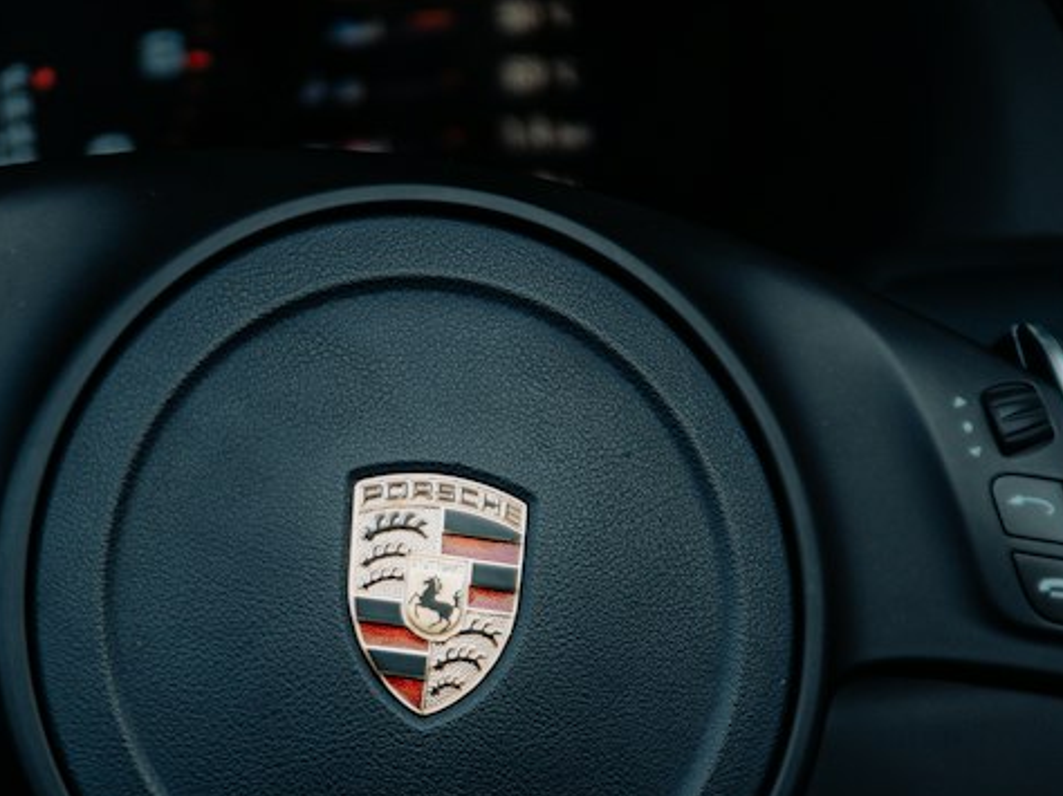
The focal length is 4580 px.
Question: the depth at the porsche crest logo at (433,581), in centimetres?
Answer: 75 centimetres

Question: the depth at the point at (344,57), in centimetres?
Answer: 105 centimetres

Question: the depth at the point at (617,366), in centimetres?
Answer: 77 centimetres

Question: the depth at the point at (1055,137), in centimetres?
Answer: 98 centimetres

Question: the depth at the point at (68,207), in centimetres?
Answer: 77 centimetres

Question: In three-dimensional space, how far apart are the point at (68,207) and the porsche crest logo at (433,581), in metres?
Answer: 0.09 metres

